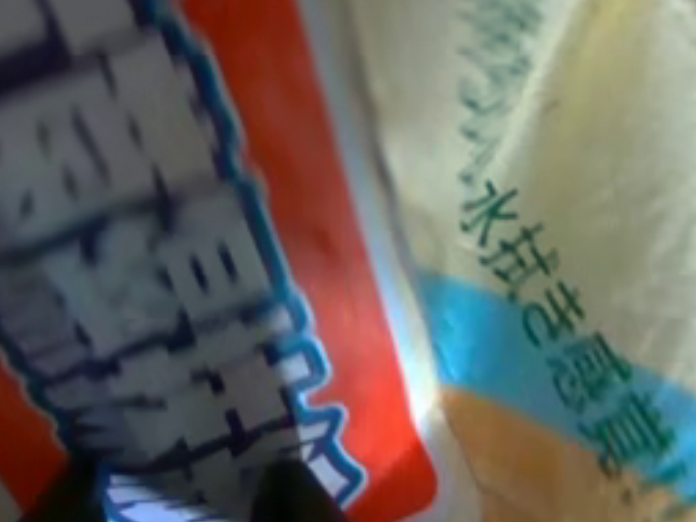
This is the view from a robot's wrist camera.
- Say the depth of point (x=292, y=509). Reply in plain English.
- Point (x=292, y=509) appears at a camera distance of 80 mm.
- Distance between point (x=116, y=20) and point (x=292, y=509) please
Reply in plain English.
- The 3D distance between point (x=116, y=20) and point (x=292, y=509) comes to 45 mm.
- How far off is point (x=26, y=207) from point (x=331, y=471)? Reply in plain English.
- Point (x=26, y=207) lies at a distance from point (x=331, y=471) of about 40 mm.
- depth from camera for point (x=290, y=421)
Reply in plain English.
- The range from the camera to point (x=290, y=421) is 87 mm.
- Measure the straight-line distance from point (x=235, y=479) to point (x=141, y=289). Reply in plain English.
- Point (x=235, y=479) and point (x=141, y=289) are 23 mm apart.
- What's the camera depth reading for point (x=331, y=471)? Reply in plain English.
- From the viewpoint of this photo, point (x=331, y=471) is 90 mm away.
- If I'm looking through this camera, how far away is point (x=141, y=289)? Reply in plain English.
- Measured from the camera, point (x=141, y=289) is 76 mm away.
- What is the distance between the camera and point (x=26, y=207)? Reply in plain English.
- The distance from the camera to point (x=26, y=207) comes out to 71 mm.
